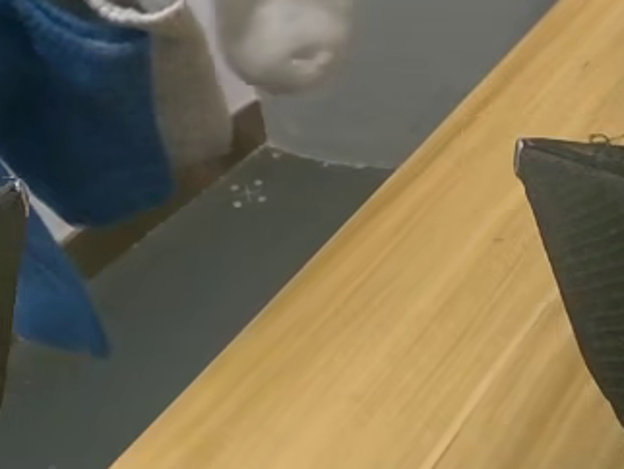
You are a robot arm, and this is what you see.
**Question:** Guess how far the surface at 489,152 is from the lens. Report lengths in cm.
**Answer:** Close to 39.9 centimetres.

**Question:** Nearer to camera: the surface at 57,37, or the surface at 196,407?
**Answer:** That's the surface at 57,37.

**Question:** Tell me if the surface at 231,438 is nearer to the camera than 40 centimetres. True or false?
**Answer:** true

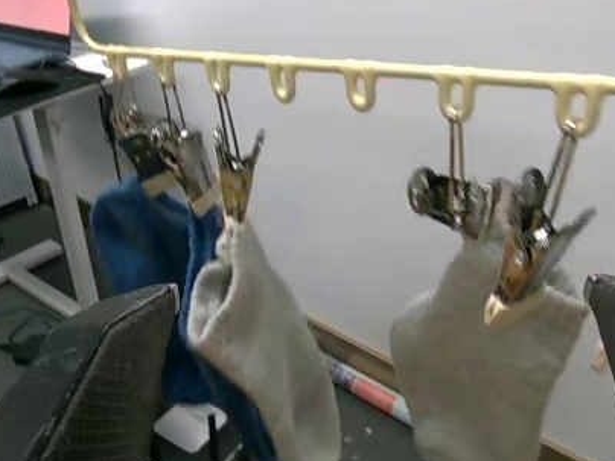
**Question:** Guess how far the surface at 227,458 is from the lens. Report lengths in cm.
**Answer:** Close to 101.1 centimetres.

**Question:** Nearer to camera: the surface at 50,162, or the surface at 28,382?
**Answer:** That's the surface at 28,382.

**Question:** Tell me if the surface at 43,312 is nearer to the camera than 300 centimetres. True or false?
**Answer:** true

